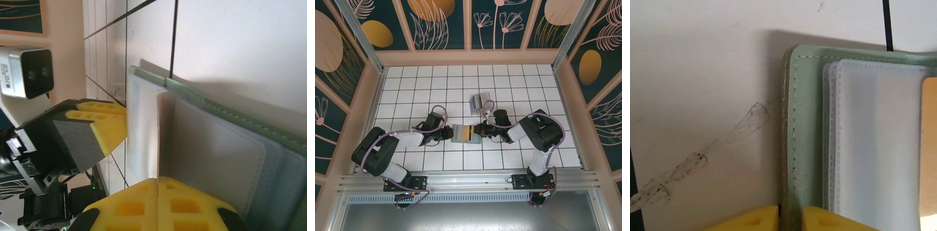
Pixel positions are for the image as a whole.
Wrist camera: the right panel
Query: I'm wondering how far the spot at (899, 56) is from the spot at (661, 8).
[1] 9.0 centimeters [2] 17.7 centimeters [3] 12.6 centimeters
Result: [1] 9.0 centimeters
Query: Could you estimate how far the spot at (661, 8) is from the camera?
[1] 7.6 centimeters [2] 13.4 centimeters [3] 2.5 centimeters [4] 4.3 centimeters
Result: [1] 7.6 centimeters
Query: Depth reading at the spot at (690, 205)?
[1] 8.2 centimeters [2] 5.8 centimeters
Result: [1] 8.2 centimeters
